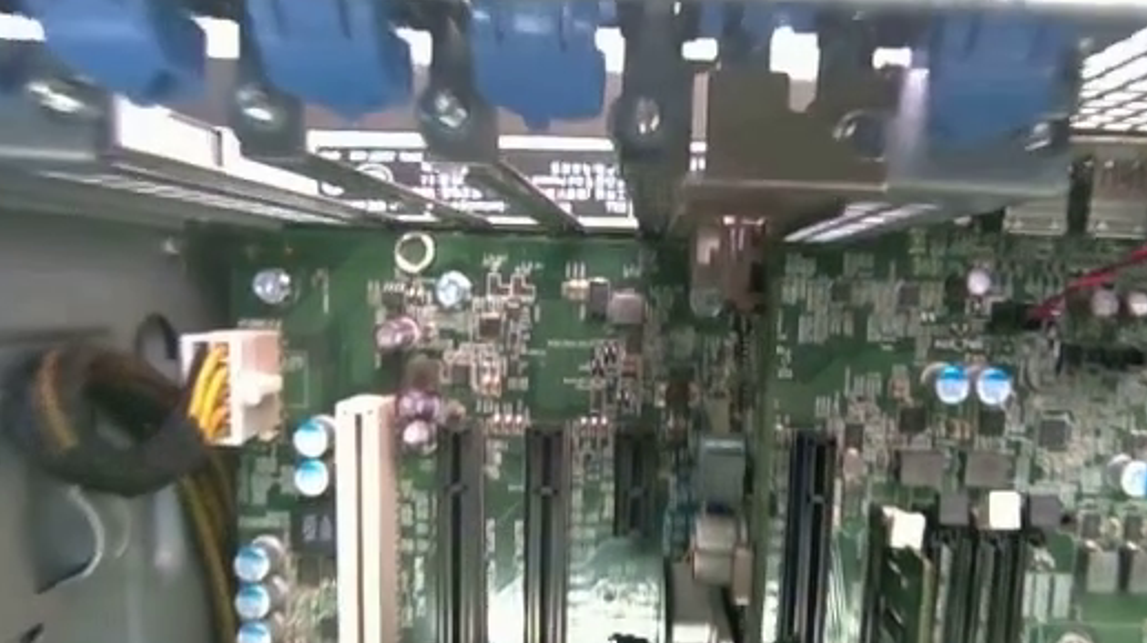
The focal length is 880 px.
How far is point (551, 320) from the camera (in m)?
0.202
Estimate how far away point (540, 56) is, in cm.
7.9
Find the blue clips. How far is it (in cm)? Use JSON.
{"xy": [325, 38], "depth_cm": 7.7}
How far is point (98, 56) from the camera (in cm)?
8.0
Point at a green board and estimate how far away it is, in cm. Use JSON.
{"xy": [515, 327], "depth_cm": 20.2}
